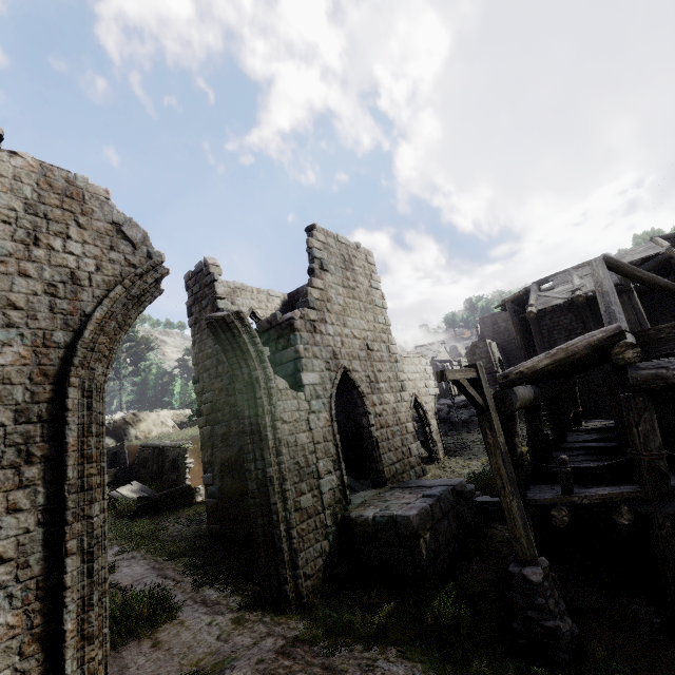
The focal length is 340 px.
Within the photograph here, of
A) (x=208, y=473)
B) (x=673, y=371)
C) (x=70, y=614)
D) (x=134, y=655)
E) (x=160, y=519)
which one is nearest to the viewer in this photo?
(x=70, y=614)

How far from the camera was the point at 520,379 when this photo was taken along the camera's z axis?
7.47 meters

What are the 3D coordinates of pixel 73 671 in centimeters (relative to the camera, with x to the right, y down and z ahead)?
(-351, 444, 449)

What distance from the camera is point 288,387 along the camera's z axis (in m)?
9.41

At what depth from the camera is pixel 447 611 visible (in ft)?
20.2

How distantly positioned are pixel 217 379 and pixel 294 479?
562cm

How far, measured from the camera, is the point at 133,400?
178 ft

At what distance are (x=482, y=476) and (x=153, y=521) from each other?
13.9 metres

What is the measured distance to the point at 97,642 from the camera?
4.87 meters

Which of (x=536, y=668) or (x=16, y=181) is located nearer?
(x=536, y=668)

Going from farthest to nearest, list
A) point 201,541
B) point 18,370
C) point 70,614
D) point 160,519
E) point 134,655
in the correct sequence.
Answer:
point 160,519 → point 201,541 → point 134,655 → point 18,370 → point 70,614

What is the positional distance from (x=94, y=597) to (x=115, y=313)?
4.50 metres

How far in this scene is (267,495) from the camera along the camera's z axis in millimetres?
7832

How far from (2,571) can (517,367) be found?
931cm

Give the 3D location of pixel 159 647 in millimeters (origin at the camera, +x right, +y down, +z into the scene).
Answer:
(-3404, 5929, 6465)

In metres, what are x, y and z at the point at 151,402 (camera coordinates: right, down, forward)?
(-29.70, 10.35, 53.84)

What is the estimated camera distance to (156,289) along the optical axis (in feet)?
24.3

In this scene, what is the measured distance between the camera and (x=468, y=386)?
246 inches

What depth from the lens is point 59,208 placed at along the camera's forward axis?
6.27 m

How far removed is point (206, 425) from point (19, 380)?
8091 millimetres

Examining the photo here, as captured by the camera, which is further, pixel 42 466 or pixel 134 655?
pixel 134 655

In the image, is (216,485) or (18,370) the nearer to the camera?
(18,370)

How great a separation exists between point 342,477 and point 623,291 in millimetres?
18894
